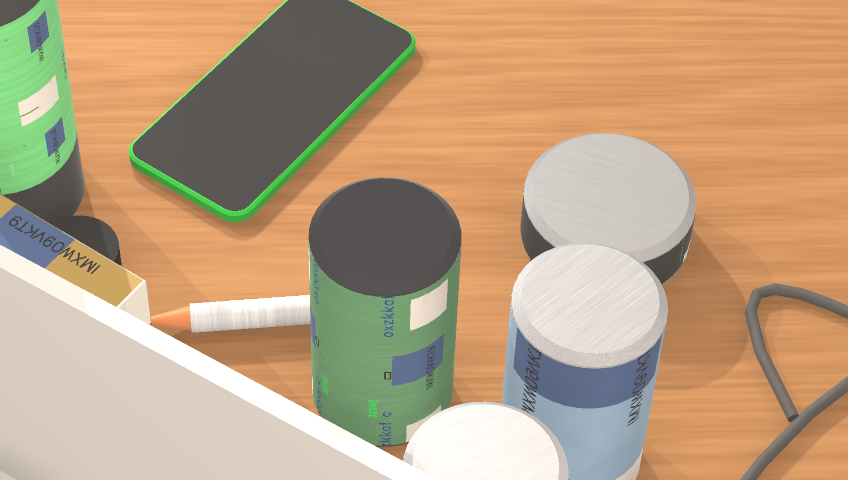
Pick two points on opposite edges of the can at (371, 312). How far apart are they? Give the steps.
Actual size ≈ 6.4 cm
Edge pixels: (310, 312), (456, 312)
Size in the image = 456 - 310 = 146 px
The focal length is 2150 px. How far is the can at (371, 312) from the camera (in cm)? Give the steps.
Depth = focal length * actual size / size in the image = 2150 * 6.4 / 146 = 94.2 cm
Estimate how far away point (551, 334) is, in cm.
89.1
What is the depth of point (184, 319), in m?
1.030
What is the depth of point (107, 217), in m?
1.083
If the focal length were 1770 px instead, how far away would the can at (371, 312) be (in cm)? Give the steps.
Depth = focal length * actual size / size in the image = 1770 * 6.4 / 146 = 77.6 cm
